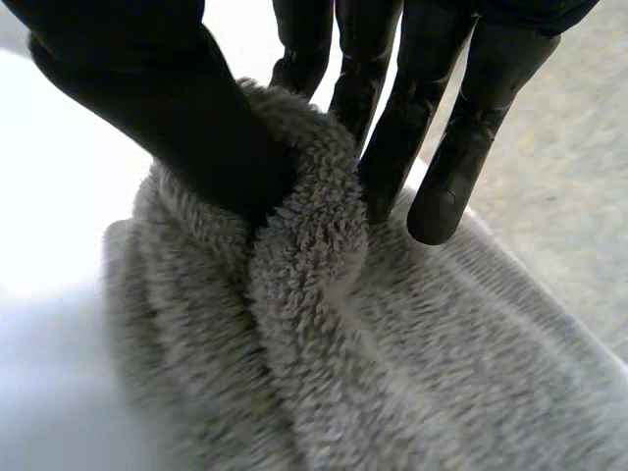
How far does the surface at (516,164) lie from the point of view of this shot in cm? Digits only.
Answer:
66.3
Compute the depth of the surface at (603,129) in camera coordinates. Report lengths in cm. Digits only.
Answer:
57.4
Camera distance of the surface at (527,254) in cm? Digits only.
Answer:
62.6
How far is the surface at (601,30) from where the picture was taken in cm? Digits only.
Answer:
60.0
